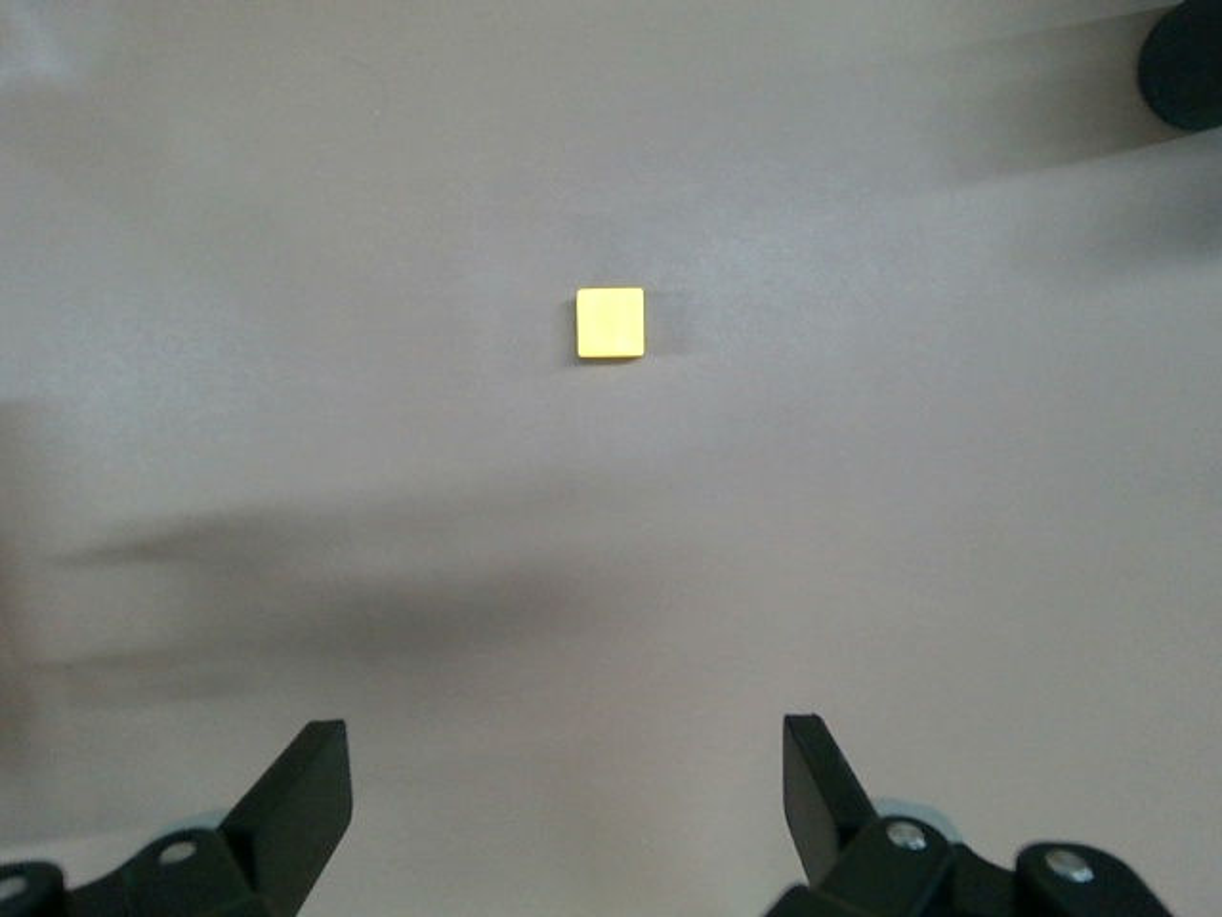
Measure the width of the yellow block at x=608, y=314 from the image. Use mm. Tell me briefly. The true width of the yellow block at x=608, y=314 is 50mm.
